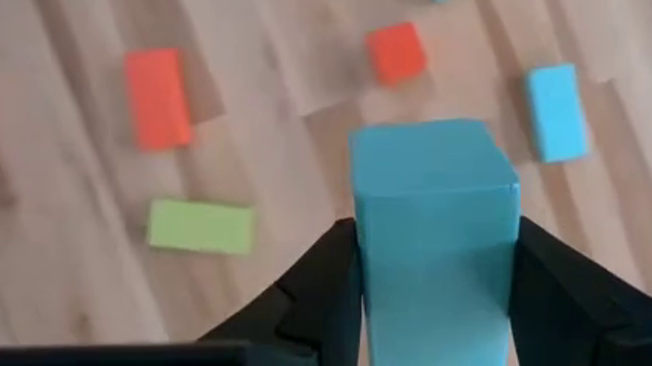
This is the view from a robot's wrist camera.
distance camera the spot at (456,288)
Roughly 3.6 in
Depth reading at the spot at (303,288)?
Roughly 2.9 in
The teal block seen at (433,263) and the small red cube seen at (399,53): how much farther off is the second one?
Roughly 7.9 in
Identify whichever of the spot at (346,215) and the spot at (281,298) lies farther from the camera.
The spot at (346,215)
